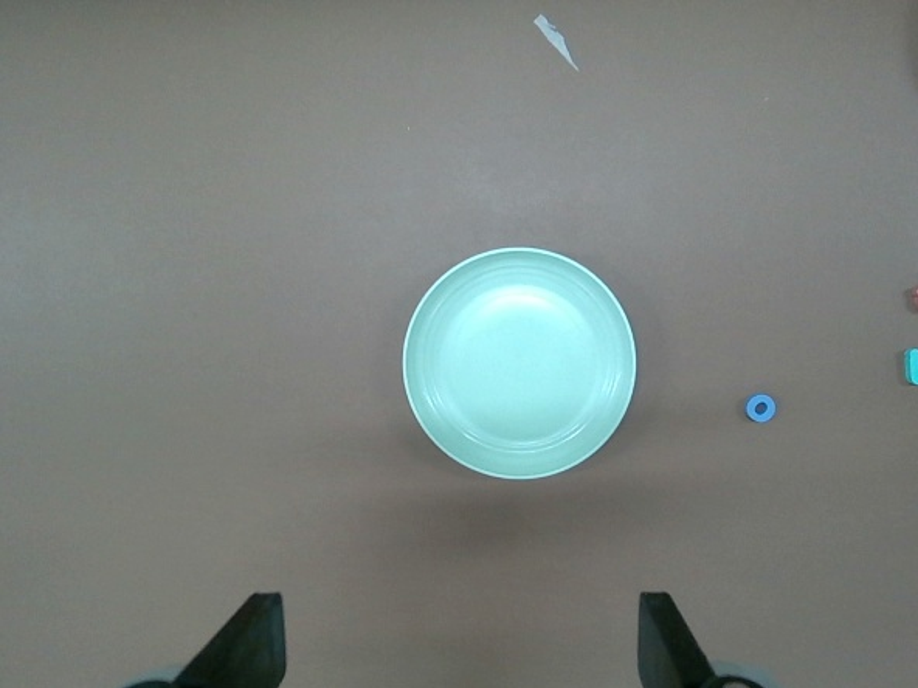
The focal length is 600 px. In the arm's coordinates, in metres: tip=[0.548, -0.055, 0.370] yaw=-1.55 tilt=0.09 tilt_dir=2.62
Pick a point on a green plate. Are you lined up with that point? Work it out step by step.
Green plate: pixel (518, 349)
Where the gripper would land: (508, 379)
Offset right in the image ≈ 0.010 m
Offset up in the image ≈ 0.027 m
Image right, in the arm's axes = (cos(yaw), sin(yaw)) = (cos(-1.55), sin(-1.55)) = (0.021, -1.000)
Image up, in the arm's axes = (-sin(yaw), cos(yaw)) = (1.000, 0.021)
Move = offset right * image right + offset up * image up = 0.010 * (0.021, -1.000) + 0.027 * (1.000, 0.021) = (0.027, -0.009) m
Goal = tip + move = (0.548, -0.055) + (0.027, -0.009) = (0.575, -0.064) m
Distance to move = sqrt(0.027^2 + (-0.009)^2) = 0.028 m
Lined up (within 0.02 m)? 0.028 >= 0.02, so no
